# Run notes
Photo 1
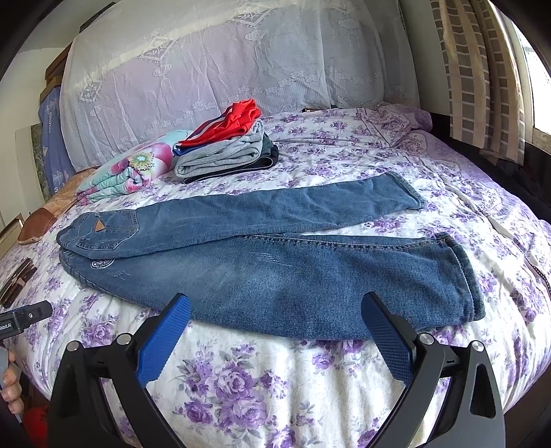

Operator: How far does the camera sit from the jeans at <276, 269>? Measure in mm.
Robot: I'd say 207 mm.
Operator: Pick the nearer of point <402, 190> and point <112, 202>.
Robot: I'd say point <402, 190>.
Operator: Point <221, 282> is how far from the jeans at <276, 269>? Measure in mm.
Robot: Around 54 mm, point to point.
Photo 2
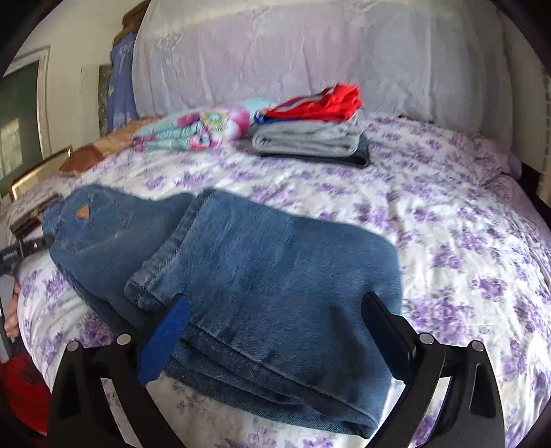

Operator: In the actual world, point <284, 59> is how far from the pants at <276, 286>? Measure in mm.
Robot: That's roughly 886 mm.
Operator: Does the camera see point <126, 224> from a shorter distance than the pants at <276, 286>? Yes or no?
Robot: no
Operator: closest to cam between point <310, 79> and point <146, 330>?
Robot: point <146, 330>
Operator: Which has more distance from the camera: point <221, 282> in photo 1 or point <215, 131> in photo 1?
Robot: My answer is point <215, 131> in photo 1.
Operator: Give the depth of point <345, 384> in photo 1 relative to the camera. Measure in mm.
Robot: Its depth is about 112 mm.
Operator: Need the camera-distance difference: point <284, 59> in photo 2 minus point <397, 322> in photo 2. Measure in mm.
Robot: The gap is 555 mm.
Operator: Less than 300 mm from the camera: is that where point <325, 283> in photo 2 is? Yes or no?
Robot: yes
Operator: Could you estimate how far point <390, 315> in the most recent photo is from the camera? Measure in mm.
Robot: I'd say 81 mm.
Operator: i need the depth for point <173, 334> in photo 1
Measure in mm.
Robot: It's 85 mm away.
